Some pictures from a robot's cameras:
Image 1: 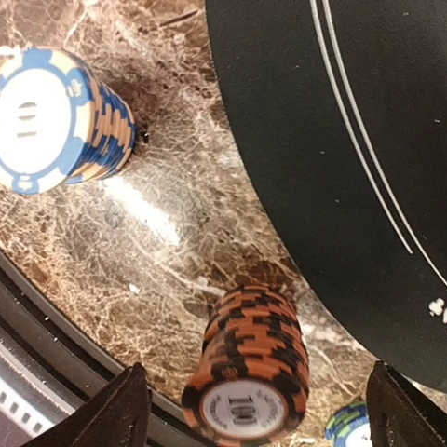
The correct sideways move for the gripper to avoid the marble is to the right.
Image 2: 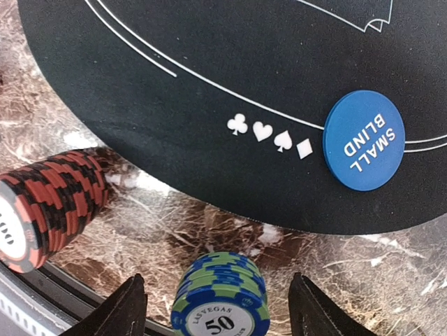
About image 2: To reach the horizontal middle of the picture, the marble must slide left.
